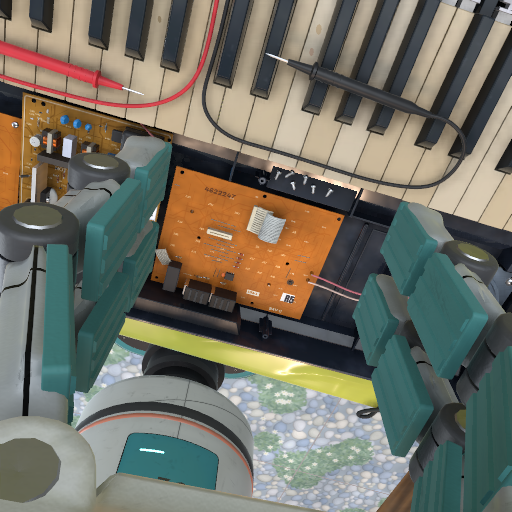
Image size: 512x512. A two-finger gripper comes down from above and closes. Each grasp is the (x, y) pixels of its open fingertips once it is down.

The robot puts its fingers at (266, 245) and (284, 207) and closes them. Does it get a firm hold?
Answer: Yes

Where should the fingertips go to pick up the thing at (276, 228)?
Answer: [[256, 247], [278, 198]]

